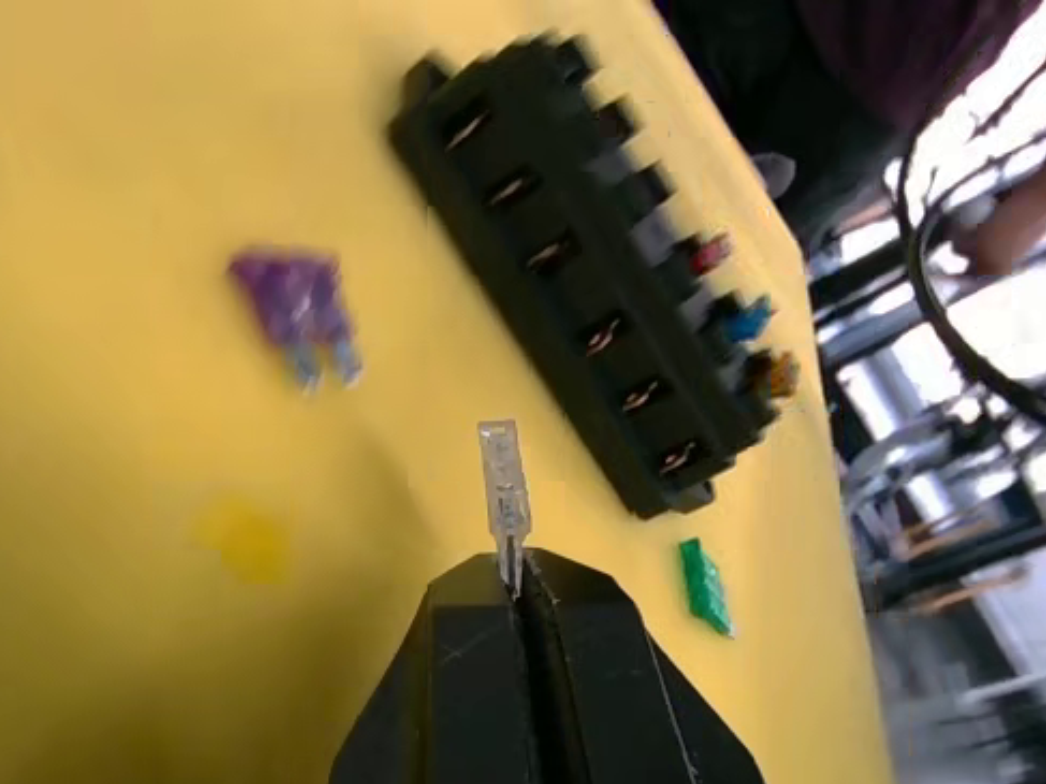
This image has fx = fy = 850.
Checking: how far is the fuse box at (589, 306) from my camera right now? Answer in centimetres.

16.2 centimetres

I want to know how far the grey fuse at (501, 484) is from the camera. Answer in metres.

0.102 metres

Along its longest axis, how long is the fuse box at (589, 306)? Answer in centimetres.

9.0 centimetres

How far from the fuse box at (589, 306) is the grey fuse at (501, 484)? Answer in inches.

2.9 inches

